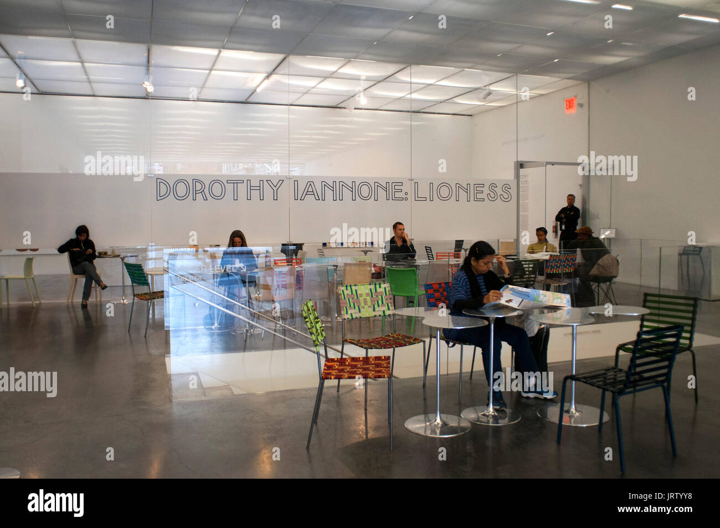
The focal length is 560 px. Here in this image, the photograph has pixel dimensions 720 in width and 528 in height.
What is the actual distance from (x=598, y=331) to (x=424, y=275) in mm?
2237

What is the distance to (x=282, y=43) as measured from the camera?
913 cm

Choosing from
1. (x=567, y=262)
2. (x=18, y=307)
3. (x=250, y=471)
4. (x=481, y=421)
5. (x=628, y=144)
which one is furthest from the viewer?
(x=628, y=144)

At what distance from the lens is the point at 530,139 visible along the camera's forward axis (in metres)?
11.8

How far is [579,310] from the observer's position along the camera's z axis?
3.99 meters

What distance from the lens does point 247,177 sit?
1020 centimetres

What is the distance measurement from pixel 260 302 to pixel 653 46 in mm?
8211

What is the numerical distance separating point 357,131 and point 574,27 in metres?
4.21

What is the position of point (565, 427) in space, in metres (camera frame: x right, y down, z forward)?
(1.38, 1.10, 3.74)

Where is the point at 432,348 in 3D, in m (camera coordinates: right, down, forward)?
(0.77, 0.90, 5.92)

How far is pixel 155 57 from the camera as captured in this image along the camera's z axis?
9.29 metres

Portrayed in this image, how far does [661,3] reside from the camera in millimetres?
7691

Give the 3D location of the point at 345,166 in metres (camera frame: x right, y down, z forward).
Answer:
(-0.28, -1.88, 10.75)

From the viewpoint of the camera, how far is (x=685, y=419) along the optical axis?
3.89 metres

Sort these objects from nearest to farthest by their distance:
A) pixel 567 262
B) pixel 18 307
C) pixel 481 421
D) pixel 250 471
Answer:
pixel 250 471
pixel 481 421
pixel 567 262
pixel 18 307

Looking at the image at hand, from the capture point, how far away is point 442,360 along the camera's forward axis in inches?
219

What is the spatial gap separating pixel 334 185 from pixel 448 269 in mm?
4358

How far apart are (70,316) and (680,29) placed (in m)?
10.3

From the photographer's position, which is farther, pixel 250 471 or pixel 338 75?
pixel 338 75

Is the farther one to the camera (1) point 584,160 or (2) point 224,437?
(1) point 584,160

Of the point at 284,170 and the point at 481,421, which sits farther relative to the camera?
the point at 284,170

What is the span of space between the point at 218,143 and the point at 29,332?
4.63 meters

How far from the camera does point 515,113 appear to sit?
11.7 meters
